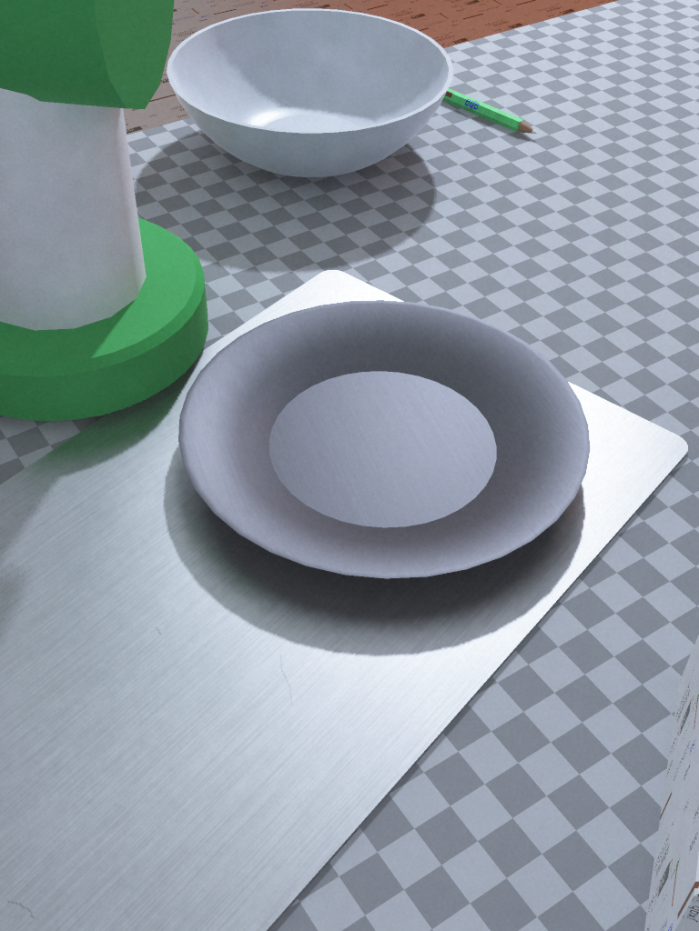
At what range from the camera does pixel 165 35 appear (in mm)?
468

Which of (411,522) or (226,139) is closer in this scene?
(411,522)

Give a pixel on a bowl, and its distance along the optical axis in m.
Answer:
(309, 87), 0.748 m

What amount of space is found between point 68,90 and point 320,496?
19.6 cm

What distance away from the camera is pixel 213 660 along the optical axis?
1.368ft

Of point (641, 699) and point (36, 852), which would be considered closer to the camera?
point (36, 852)

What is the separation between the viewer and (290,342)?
0.538 m

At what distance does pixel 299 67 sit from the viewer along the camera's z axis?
0.748 metres

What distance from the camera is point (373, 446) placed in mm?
499

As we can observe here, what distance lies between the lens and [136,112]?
2.522 meters

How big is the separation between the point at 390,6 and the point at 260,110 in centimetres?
249.5

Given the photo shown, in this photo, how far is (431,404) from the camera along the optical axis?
52.1cm

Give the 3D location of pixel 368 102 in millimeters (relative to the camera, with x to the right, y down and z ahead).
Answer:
(13, -250, 738)

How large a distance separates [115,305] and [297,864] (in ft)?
0.913

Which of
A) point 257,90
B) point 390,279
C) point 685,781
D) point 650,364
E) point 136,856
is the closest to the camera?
point 685,781

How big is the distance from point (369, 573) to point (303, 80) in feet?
1.477

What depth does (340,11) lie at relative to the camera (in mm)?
739

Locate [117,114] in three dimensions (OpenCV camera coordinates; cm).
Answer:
(-10.2, -15.4, 47.1)
